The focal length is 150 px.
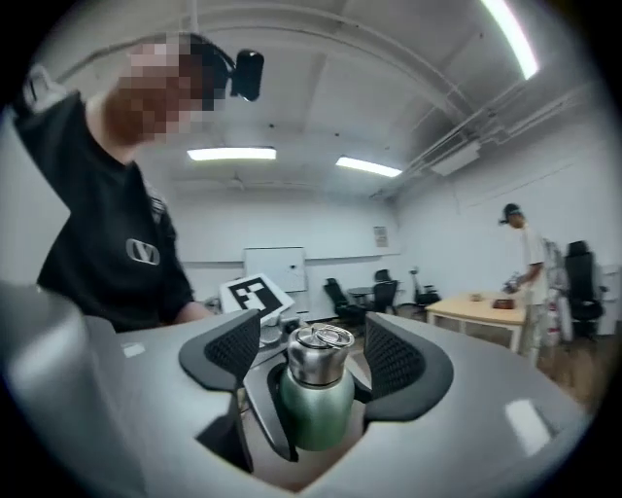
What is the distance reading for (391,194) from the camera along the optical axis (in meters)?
3.793

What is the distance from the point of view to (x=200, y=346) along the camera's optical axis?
8.4 centimetres

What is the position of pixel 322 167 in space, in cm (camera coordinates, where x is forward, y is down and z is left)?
(300.7, -164.8, -27.9)

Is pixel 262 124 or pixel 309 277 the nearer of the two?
pixel 262 124

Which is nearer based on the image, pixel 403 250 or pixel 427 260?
pixel 427 260

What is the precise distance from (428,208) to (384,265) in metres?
1.814

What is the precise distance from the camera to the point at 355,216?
3685mm

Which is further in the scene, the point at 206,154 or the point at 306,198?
the point at 306,198

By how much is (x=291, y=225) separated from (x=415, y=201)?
10.630 feet

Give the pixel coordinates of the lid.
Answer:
[314,355]

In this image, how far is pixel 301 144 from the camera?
2.367 meters

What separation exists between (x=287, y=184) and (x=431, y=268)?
398.2cm

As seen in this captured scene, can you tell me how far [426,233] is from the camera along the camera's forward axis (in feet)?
9.887

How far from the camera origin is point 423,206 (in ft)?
9.960

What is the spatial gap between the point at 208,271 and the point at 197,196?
5.887 ft

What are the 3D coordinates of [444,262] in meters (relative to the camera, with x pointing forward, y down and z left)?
(2.546, 0.426, -2.982)

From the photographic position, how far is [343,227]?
356.6cm

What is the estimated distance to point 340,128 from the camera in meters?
2.087
